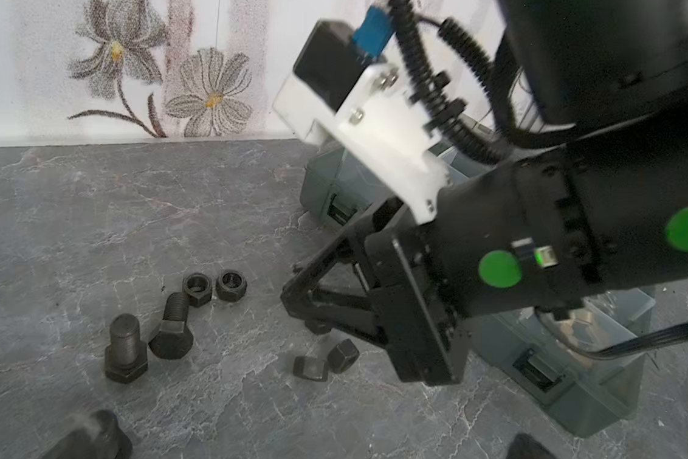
In the camera's view, would moving the gripper a little to the left bring it sideways nearer to the black hex-head bolt near [172, 341]?
Answer: yes
From the wrist camera's view, which side of the black hex-head bolt near [172, 341] faces away from the gripper: right or left?
Answer: left
